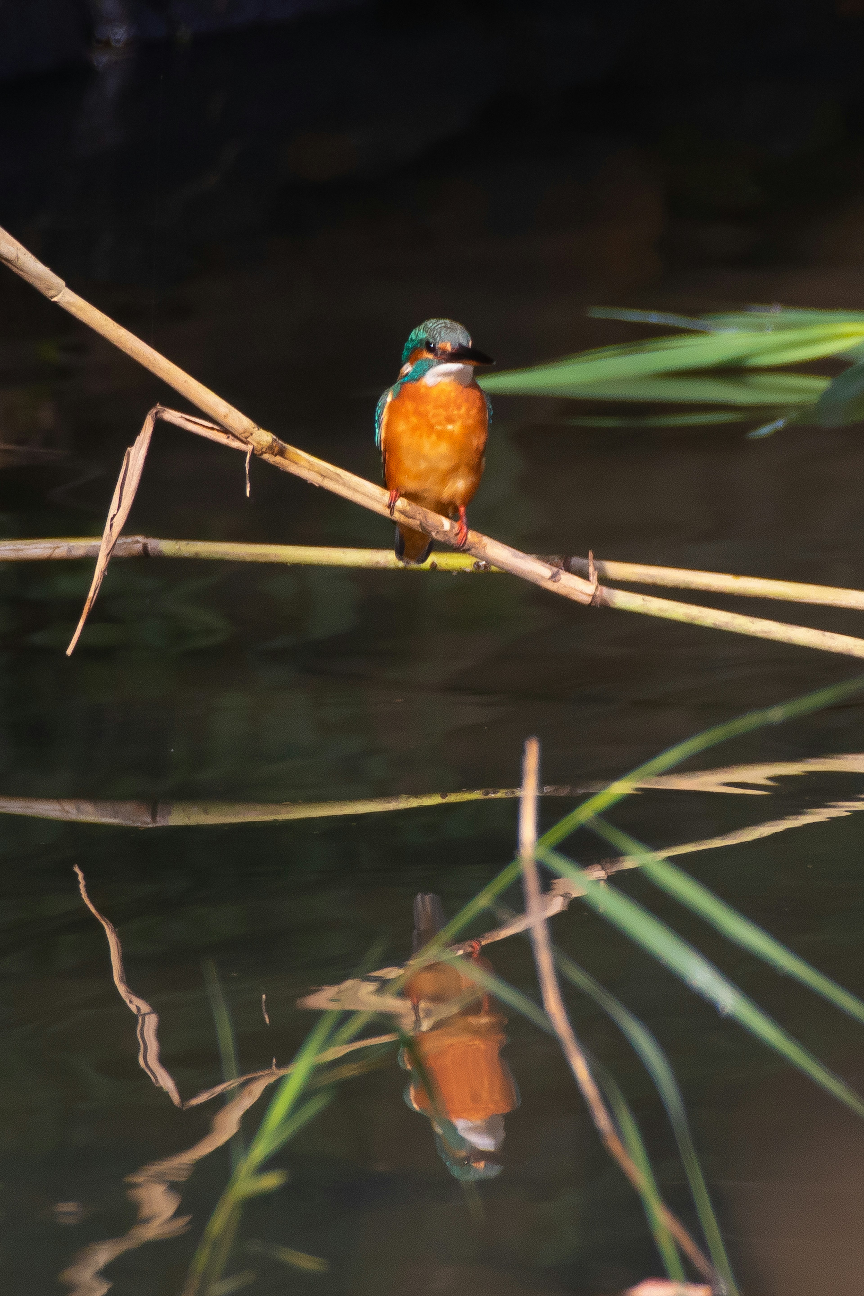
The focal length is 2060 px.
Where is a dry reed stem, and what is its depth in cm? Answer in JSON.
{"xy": [562, 1014], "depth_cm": 106.1}
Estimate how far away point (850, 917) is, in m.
1.47
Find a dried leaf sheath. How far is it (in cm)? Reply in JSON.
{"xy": [118, 515], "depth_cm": 136.2}
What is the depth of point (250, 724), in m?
1.99
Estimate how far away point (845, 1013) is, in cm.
136.4
